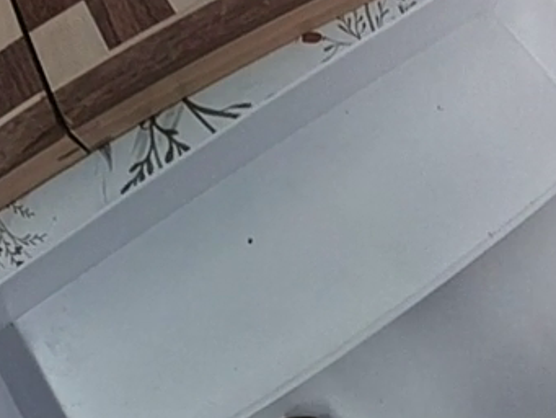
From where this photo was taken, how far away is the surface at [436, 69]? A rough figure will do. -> 8 in
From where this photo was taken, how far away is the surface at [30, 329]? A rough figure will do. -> 8 in
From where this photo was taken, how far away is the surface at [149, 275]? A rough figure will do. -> 8 in
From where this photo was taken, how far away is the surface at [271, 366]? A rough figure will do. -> 8 in
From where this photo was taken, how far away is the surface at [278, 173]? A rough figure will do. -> 8 in
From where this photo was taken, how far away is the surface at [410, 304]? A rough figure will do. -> 7 in
